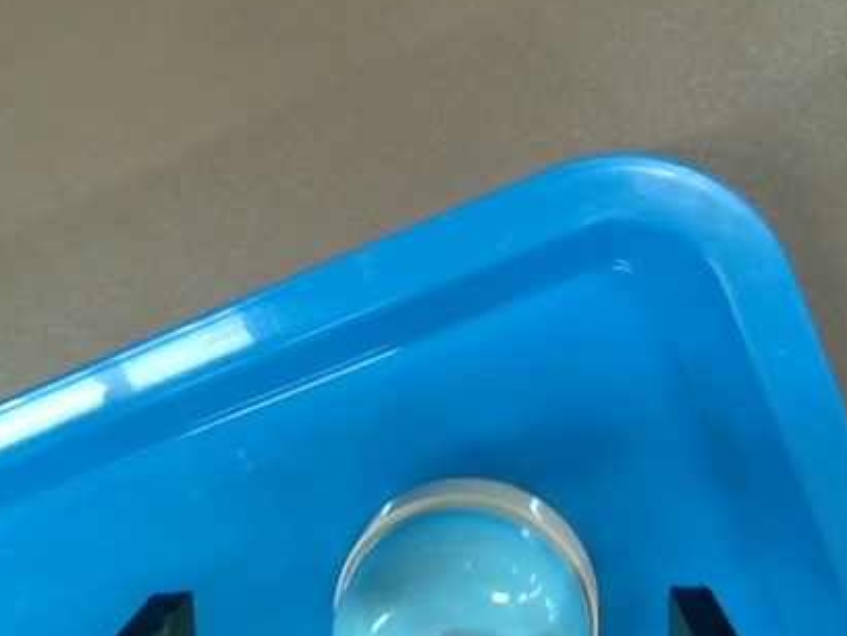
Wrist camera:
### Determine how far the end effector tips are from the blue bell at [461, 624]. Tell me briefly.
Measured from the fingertips, the blue bell at [461, 624] is 0.8cm away.

